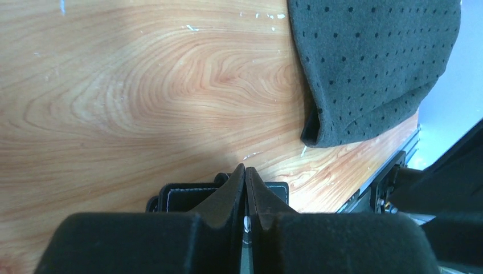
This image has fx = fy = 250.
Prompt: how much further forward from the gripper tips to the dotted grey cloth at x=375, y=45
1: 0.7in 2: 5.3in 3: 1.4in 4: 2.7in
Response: 2: 5.3in

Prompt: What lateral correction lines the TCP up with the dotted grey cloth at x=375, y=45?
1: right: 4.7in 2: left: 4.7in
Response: 1: right: 4.7in

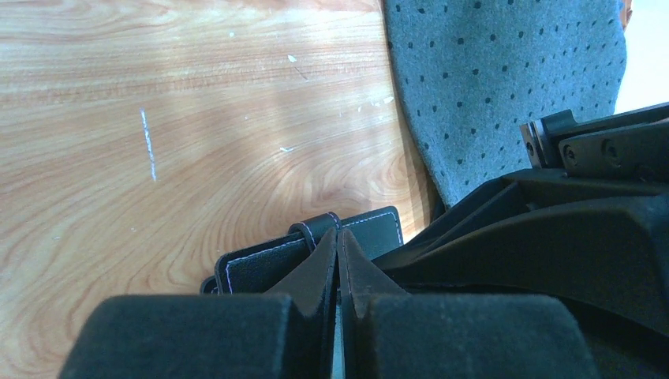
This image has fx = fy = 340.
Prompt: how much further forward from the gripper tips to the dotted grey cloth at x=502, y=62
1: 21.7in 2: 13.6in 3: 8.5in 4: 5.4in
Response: 4: 5.4in

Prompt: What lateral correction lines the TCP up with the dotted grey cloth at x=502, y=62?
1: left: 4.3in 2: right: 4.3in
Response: 2: right: 4.3in

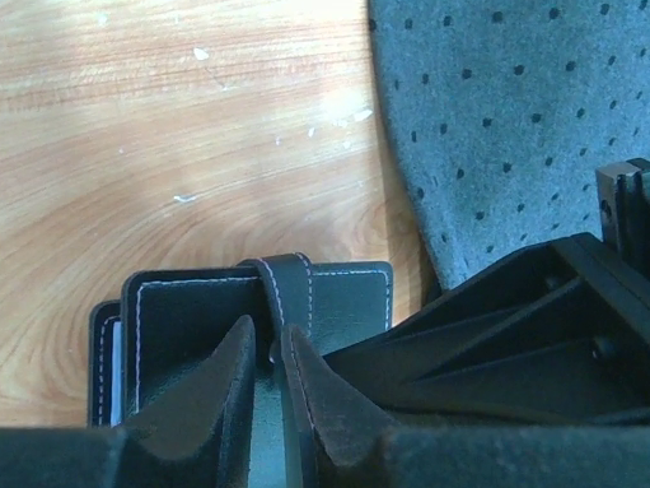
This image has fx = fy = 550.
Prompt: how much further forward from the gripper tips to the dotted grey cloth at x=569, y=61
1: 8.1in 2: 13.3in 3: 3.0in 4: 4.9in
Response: 4: 4.9in

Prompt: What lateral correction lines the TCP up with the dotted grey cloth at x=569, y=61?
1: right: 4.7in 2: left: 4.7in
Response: 1: right: 4.7in

